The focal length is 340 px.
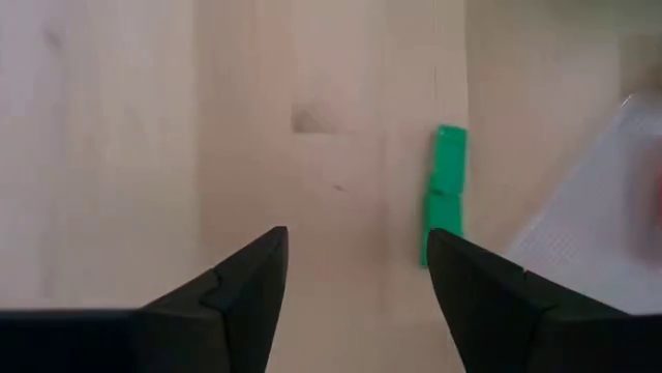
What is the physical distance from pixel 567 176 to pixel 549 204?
1.9 cm

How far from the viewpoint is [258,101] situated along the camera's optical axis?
17.0 centimetres

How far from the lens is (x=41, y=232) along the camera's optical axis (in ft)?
0.518

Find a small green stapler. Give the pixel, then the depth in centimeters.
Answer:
[446,195], 17.3 centimeters

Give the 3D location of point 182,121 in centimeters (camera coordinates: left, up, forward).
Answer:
(7.3, 3.2, 16.6)

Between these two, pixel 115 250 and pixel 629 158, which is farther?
pixel 629 158

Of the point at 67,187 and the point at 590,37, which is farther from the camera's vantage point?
the point at 590,37

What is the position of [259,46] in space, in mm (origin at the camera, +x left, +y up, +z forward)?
(36, 72, 170)

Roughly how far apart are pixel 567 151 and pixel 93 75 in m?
0.253

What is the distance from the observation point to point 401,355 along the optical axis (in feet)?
0.581

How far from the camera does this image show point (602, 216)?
191 mm

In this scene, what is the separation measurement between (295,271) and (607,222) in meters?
0.180

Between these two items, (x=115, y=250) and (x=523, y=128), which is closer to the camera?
(x=115, y=250)

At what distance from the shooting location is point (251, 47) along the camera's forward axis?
0.170m

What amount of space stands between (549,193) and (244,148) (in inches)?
6.65

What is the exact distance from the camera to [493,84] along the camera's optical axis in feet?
0.603

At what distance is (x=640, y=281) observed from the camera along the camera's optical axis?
194mm

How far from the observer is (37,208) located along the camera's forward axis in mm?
158
